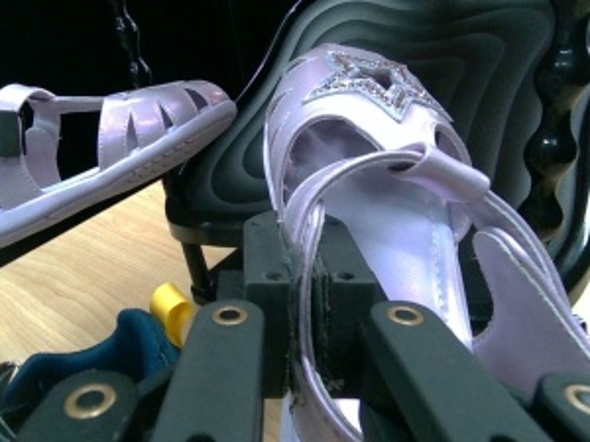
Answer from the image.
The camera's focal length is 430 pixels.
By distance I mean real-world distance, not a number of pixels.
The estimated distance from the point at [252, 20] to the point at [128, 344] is 1343 millimeters.
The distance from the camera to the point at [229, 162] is 343 millimeters.
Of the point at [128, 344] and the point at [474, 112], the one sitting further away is the point at [474, 112].
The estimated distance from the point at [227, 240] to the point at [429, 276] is 181 millimeters.
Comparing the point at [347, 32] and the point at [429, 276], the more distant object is the point at [347, 32].
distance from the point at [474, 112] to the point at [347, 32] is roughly 154 millimeters
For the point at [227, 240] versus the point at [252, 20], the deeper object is the point at [252, 20].
